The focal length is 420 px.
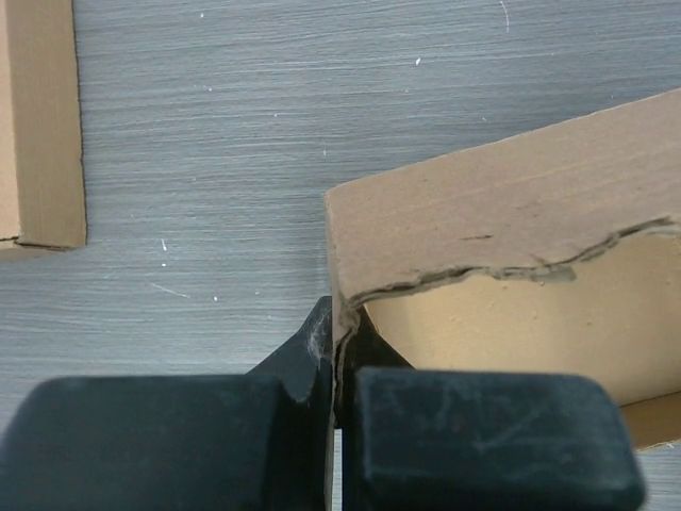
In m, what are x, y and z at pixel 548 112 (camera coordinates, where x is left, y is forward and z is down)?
(-0.172, 0.343, -0.120)

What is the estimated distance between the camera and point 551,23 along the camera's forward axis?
349 mm

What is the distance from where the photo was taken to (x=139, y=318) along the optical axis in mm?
359

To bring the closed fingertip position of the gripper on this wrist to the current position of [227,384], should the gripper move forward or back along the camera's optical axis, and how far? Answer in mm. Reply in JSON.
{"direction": "back", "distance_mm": 114}

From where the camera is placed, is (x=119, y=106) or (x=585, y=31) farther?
(x=119, y=106)

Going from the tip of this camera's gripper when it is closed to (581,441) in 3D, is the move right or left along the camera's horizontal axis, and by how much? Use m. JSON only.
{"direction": "right", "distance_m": 0.021}

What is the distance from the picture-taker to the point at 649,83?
0.337 metres

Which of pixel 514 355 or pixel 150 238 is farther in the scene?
pixel 150 238

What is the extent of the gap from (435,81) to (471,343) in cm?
22.0

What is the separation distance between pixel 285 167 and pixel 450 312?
183 mm

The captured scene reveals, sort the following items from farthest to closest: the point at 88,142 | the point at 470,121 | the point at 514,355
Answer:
1. the point at 88,142
2. the point at 470,121
3. the point at 514,355

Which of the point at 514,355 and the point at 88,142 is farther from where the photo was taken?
the point at 88,142

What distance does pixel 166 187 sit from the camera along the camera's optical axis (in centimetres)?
36.7

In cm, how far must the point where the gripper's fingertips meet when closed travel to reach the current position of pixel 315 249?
20.3

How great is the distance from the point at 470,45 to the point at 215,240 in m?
0.275

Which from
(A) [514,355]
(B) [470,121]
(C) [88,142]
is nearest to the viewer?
(A) [514,355]

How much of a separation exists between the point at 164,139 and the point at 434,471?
0.397m

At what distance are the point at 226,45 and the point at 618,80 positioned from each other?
0.337 meters

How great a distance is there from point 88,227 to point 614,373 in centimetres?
45.5

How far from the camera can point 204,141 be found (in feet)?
1.206

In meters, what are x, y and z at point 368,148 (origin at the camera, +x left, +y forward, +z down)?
(-0.023, 0.354, -0.092)

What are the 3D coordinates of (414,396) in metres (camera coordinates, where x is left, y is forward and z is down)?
(-0.006, 0.034, 0.011)

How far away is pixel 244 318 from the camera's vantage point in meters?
0.351

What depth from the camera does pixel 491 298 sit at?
0.329 meters

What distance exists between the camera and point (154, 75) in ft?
1.238

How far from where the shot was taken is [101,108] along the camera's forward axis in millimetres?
379

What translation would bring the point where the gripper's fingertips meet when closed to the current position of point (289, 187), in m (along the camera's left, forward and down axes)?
(0.041, 0.208, -0.076)
